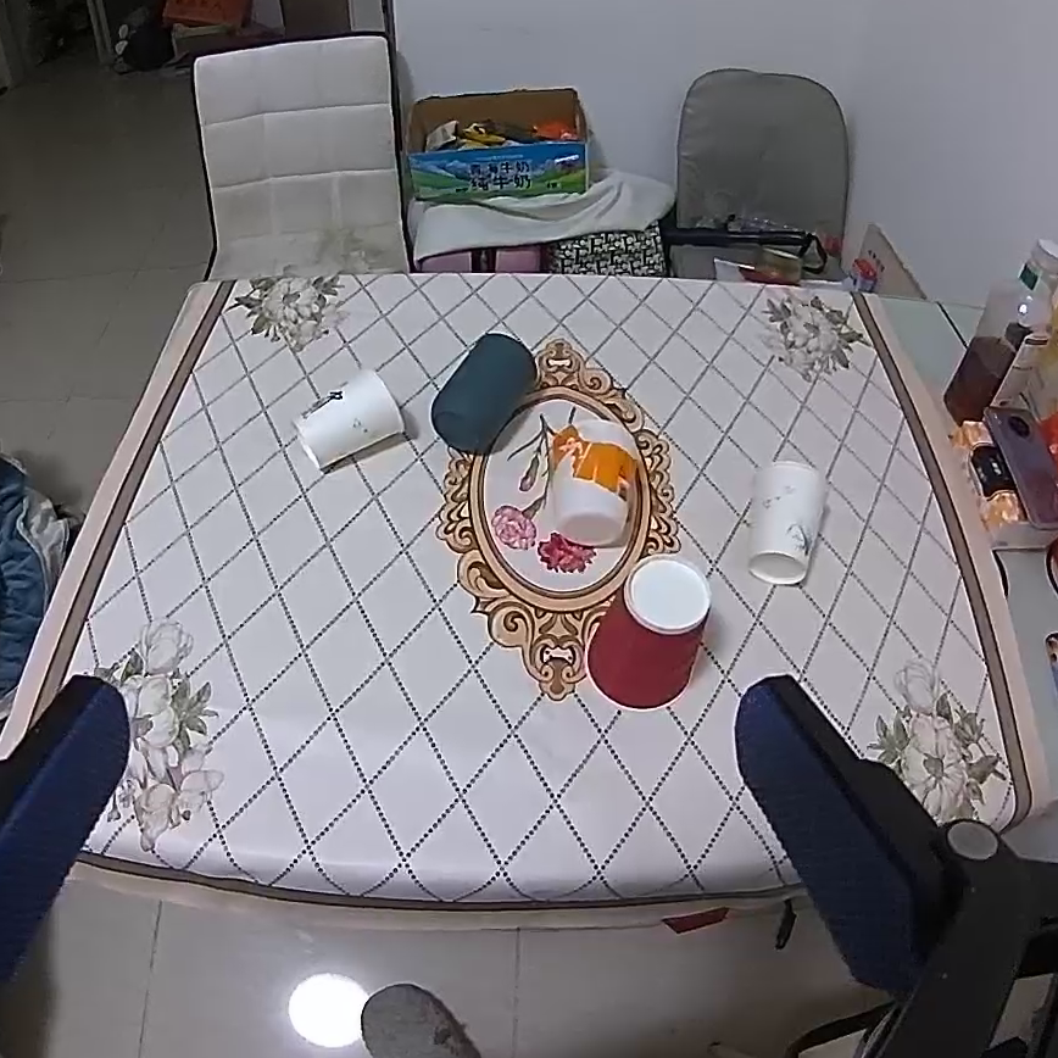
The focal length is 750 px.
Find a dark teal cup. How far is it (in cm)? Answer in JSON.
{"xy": [482, 391], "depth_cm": 69.9}
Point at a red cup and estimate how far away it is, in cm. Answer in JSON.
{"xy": [650, 635], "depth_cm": 47.9}
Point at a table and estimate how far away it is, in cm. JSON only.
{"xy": [302, 708], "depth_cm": 55.6}
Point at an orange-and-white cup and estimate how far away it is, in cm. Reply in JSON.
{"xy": [589, 477], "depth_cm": 61.2}
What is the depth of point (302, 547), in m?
0.658
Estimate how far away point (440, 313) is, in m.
0.869
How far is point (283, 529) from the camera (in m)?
0.672
